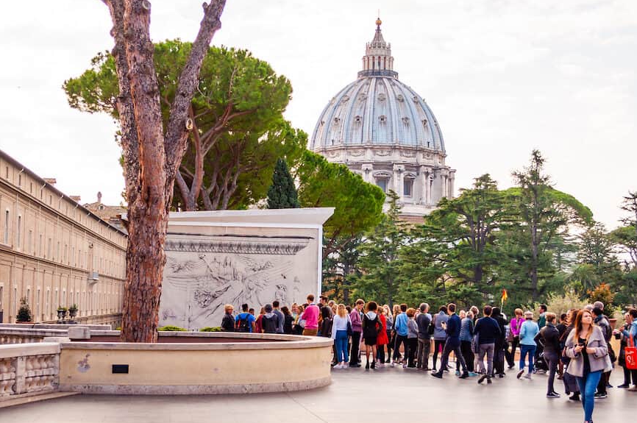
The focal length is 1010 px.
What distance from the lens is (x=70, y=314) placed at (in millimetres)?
47870

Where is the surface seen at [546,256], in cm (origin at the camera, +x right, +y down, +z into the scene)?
(1331, 261, 5861)

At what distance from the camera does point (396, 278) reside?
2777 inches

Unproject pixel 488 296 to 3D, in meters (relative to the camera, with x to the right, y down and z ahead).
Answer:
(11.14, 5.61, 66.15)

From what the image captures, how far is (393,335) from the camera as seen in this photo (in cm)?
2265

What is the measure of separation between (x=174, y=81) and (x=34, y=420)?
3107cm

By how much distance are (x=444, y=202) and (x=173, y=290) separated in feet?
130

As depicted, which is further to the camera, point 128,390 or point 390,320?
point 390,320

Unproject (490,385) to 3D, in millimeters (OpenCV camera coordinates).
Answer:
(2871, 2890, 16745)

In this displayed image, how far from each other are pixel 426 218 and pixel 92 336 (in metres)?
52.0

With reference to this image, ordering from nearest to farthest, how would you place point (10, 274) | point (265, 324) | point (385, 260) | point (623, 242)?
point (265, 324)
point (10, 274)
point (623, 242)
point (385, 260)

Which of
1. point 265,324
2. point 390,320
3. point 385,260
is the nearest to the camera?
point 265,324

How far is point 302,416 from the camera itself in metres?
11.0

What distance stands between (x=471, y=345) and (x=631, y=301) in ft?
135

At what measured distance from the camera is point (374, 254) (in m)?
75.7

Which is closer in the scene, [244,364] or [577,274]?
[244,364]

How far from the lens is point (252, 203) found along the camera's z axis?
51.7 metres

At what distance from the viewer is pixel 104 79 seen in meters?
39.9

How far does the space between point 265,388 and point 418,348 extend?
7314 mm

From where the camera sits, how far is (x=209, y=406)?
11753mm

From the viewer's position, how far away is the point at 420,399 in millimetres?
13679

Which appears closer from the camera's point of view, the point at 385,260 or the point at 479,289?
the point at 479,289

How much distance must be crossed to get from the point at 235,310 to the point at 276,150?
59.8 feet
